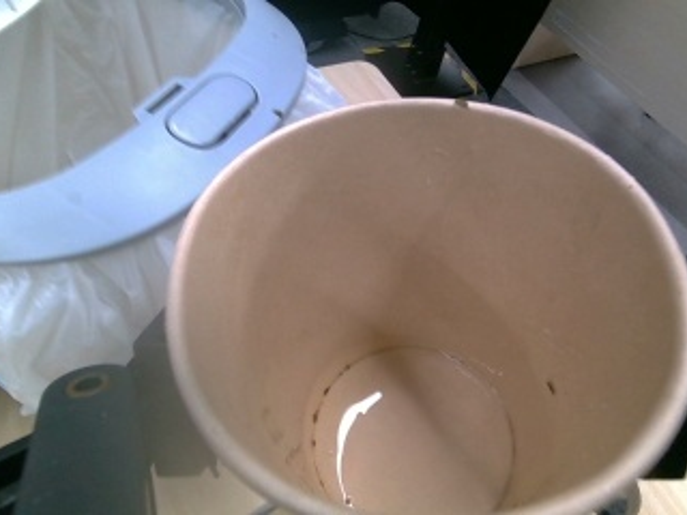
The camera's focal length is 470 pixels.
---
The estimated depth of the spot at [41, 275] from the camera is 14.7cm.
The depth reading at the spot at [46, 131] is 31.2cm.
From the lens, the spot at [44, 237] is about 14.4cm away.
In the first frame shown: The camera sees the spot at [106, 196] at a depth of 15.2cm.
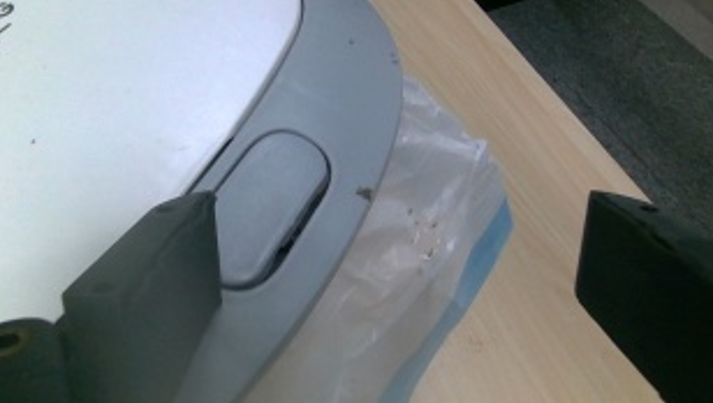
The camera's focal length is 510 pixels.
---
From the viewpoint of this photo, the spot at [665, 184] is 119.2cm away.
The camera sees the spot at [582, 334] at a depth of 35.5cm.
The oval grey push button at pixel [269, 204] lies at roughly 11.7cm from the camera.
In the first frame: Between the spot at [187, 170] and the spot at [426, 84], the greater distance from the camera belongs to the spot at [426, 84].
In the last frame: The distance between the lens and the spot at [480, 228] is 17.4cm.
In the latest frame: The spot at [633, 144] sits 125.0cm from the camera.
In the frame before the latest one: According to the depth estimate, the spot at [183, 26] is 26.9cm from the camera.
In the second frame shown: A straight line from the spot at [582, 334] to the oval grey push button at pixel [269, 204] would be 31.2cm long.
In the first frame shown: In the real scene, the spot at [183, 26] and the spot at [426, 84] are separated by 157.1cm, point to point.
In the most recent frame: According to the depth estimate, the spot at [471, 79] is 47.4cm from the camera.
